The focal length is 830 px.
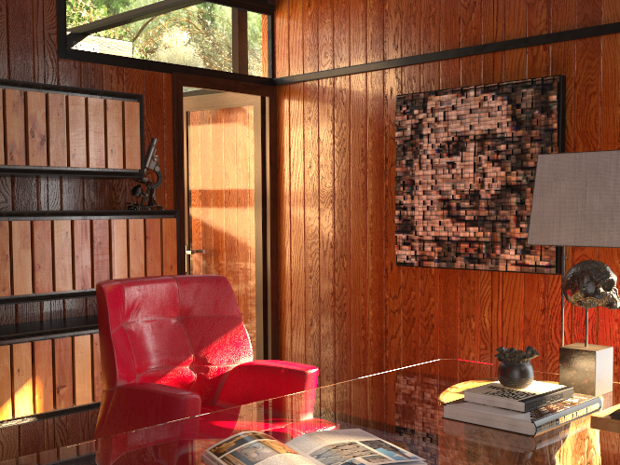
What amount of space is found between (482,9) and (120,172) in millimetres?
1857

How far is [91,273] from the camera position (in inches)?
147

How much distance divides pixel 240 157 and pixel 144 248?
4.22 feet

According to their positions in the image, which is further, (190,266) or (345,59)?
(190,266)

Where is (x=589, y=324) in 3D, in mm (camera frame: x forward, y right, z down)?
(3574, 1219, 402)

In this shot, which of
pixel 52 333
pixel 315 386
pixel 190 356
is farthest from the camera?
pixel 52 333

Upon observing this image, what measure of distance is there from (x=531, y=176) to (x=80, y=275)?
2.06m

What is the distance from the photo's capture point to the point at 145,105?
168 inches

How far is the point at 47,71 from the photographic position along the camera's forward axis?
3.89 meters

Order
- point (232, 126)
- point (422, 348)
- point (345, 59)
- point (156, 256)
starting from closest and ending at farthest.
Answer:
point (156, 256), point (422, 348), point (345, 59), point (232, 126)

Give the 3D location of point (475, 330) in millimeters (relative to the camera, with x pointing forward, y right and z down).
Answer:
(3987, 801, 475)

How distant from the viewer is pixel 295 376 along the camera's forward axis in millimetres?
2833

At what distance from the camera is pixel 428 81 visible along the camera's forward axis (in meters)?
4.15

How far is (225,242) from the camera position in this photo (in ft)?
16.8

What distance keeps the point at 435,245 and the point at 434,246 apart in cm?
3

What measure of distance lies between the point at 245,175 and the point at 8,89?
1.82 meters

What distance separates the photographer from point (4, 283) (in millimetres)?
3417

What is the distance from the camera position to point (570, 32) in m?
3.59

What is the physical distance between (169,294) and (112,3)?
1.79m

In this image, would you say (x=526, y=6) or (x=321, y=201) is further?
(x=321, y=201)

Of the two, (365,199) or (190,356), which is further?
(365,199)

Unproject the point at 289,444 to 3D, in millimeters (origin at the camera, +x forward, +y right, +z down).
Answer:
(1974, -49, 509)

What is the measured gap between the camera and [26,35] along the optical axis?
381 centimetres
